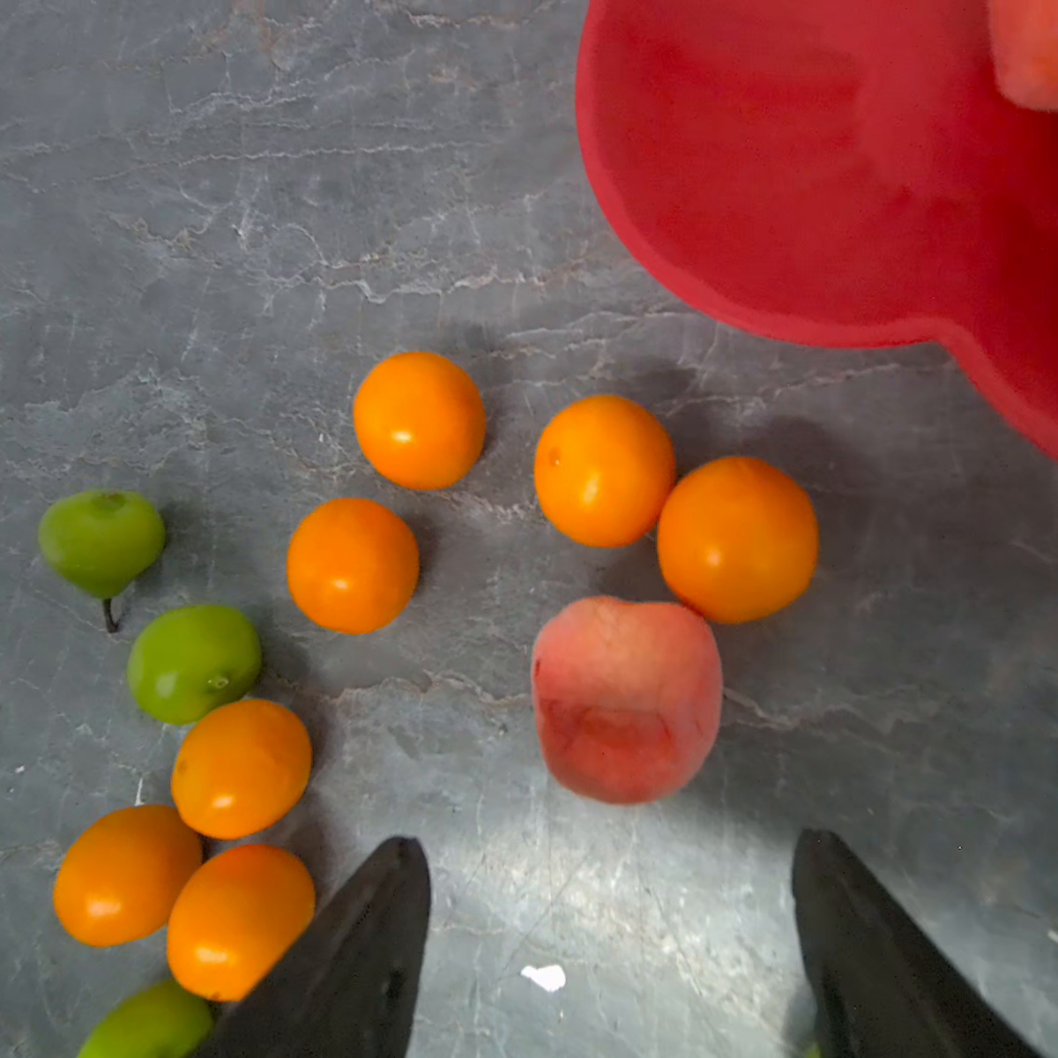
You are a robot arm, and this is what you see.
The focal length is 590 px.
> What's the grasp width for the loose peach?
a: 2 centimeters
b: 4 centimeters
b
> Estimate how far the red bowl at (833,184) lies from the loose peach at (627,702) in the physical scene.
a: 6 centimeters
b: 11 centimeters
b
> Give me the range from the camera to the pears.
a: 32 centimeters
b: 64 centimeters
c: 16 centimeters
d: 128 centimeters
c
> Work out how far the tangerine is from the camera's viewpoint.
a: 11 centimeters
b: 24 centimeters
a
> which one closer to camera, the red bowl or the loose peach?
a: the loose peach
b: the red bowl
a
